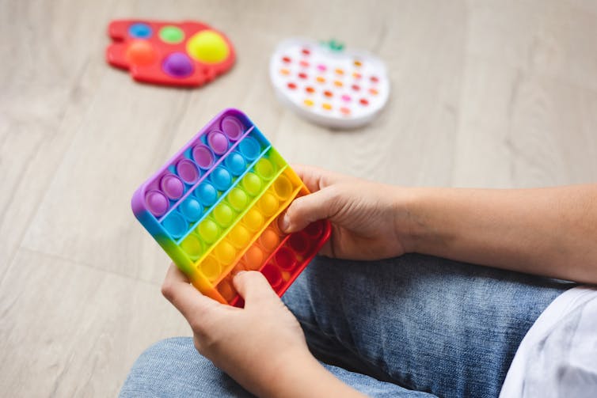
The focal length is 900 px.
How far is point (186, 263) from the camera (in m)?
0.606
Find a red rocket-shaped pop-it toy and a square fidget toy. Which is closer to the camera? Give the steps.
Red rocket-shaped pop-it toy: pixel (169, 51), depth: about 96.7 cm
Square fidget toy: pixel (228, 209), depth: about 63.8 cm
Compare the depths: 63.8 < 96.7
Answer: square fidget toy
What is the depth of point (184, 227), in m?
0.613
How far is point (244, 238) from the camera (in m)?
0.638
